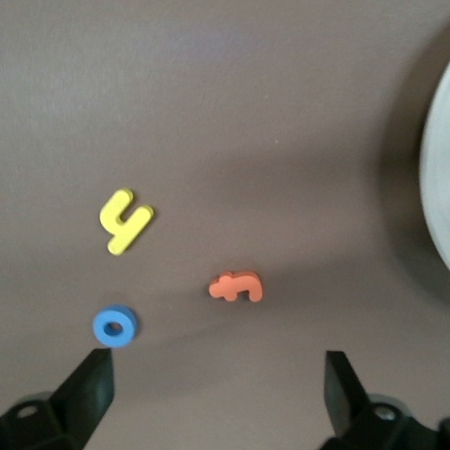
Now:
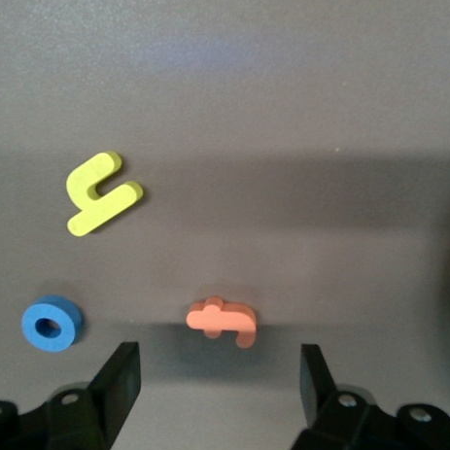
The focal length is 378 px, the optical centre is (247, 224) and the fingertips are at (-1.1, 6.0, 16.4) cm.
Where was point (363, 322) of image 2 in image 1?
[338, 258]
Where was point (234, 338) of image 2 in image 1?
[247, 296]
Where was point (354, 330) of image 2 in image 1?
[333, 267]
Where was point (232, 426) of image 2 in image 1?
[267, 364]
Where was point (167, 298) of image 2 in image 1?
[192, 282]
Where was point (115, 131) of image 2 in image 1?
[123, 174]
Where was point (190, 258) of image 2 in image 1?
[199, 247]
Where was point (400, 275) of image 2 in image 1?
[352, 216]
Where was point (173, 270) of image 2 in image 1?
[190, 260]
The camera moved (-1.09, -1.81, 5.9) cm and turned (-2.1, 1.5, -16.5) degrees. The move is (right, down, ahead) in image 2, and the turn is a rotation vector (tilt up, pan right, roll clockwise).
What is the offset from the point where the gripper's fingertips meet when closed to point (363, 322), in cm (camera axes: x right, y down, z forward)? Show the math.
Same point in image 1: (338, 258)
Lens distortion: small
Corrected for the turn = (338, 258) rotated by (2.1, -1.5, 16.5) degrees = (316, 267)
Shift in y = 267 − 322 = -55 px
Pixels from centre = 267 − 224 = 43 px
Depth = (focal length × move down − pixels from centre × move ahead) / shift = (378 × (-1.81) − 43 × 5.9) / (-55) = (-684.18 − 253.7) / (-55) = -937.88 / (-55) = 17.1 cm
Right of the camera = (x − centre x) × depth / focal length = (363 − 247) × 17.1 / 378 = 5.2 cm
Down from the camera = (y − centre y) × depth / focal length = (322 − 224) × 17.1 / 378 = 4.4 cm
From the fingertips = (right, down, depth) − fingertips = (5.2, 4.4, 17.1) − (-1.1, 6.0, 16.4) = (6.3, -1.6, 0.7) cm
Is that point where the fingertips would close? no
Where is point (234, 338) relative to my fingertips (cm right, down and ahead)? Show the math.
Same point in image 1: (247, 296)
Lens distortion: small
Corrected for the turn = (247, 296) rotated by (2.1, -1.5, 16.5) degrees = (219, 278)
Shift in y = 278 − 338 = -60 px
Pixels from centre = 278 − 224 = 54 px
Depth = (focal length × move down − pixels from centre × move ahead) / shift = (378 × (-1.81) − 54 × 5.9) / (-60) = (-684.18 − 318.6) / (-60) = -1002.78 / (-60) = 16.7 cm
Right of the camera = (x − centre x) × depth / focal length = (234 − 247) × 16.7 / 378 = -0.6 cm
Down from the camera = (y − centre y) × depth / focal length = (338 − 224) × 16.7 / 378 = 5.0 cm
From the fingertips = (right, down, depth) − fingertips = (-0.6, 5.0, 16.7) − (-1.1, 6.0, 16.4) = (0.5, -1.0, 0.3) cm
Is that point where the fingertips would close? yes
